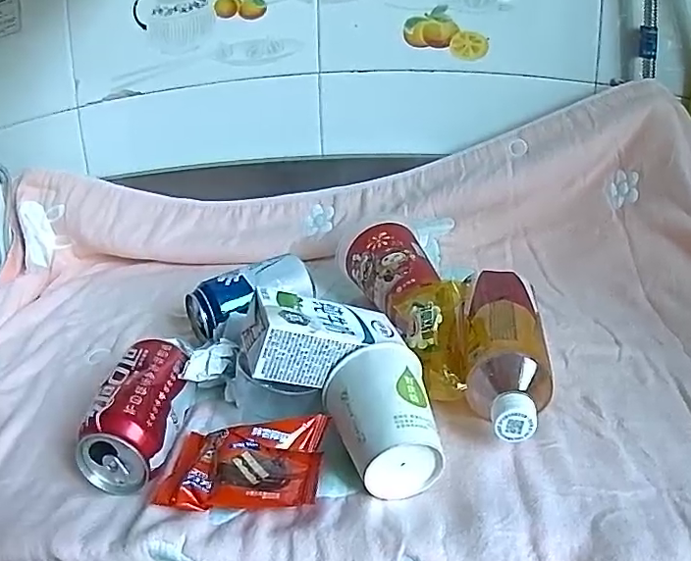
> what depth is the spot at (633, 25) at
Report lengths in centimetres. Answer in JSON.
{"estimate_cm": 63.7}
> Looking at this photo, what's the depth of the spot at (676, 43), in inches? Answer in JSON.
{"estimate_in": 24.8}
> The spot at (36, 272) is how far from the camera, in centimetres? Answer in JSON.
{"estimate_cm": 72.3}
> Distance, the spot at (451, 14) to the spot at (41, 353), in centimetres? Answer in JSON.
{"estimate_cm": 58.6}
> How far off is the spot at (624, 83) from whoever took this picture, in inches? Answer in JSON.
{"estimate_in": 26.1}
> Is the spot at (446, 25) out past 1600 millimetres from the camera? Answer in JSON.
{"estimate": false}
